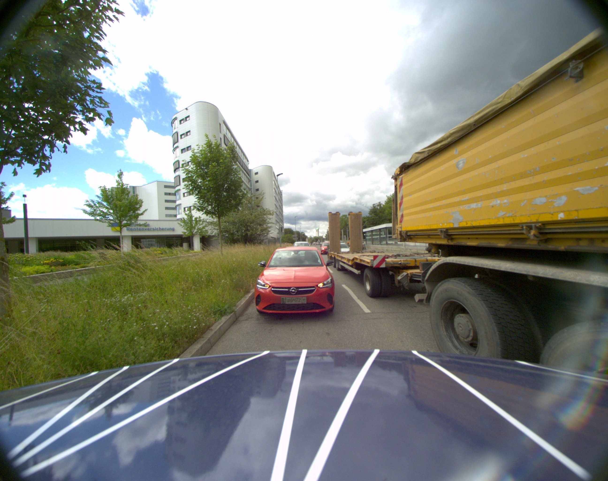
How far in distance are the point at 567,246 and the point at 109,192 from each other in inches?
836

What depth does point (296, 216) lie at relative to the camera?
5641 cm

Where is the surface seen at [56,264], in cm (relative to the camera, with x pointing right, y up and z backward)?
(-1370, -117, -1176)

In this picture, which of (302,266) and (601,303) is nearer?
(601,303)

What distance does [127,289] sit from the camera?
522cm

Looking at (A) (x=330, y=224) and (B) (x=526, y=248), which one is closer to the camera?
(B) (x=526, y=248)

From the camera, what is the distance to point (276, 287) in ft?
13.7

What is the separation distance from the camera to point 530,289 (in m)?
1.63

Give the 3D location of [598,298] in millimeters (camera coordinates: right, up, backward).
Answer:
(1846, -351, -1346)

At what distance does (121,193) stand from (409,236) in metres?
20.1

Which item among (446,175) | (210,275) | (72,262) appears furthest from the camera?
(72,262)

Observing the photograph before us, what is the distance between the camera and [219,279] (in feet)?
21.5

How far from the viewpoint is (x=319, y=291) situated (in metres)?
4.13

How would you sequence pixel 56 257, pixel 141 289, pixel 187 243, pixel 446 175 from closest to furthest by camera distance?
pixel 446 175 < pixel 141 289 < pixel 56 257 < pixel 187 243

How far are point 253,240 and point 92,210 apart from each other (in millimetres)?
11684

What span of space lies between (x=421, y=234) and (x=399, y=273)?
2.87m

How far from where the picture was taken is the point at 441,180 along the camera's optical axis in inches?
93.5

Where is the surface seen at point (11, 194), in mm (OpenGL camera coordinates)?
(-18433, 3044, -13398)

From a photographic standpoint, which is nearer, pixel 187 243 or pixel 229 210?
pixel 229 210

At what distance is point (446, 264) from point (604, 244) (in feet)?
5.99

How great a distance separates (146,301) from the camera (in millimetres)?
4454

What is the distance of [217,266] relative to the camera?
7378 millimetres

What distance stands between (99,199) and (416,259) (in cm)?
2058
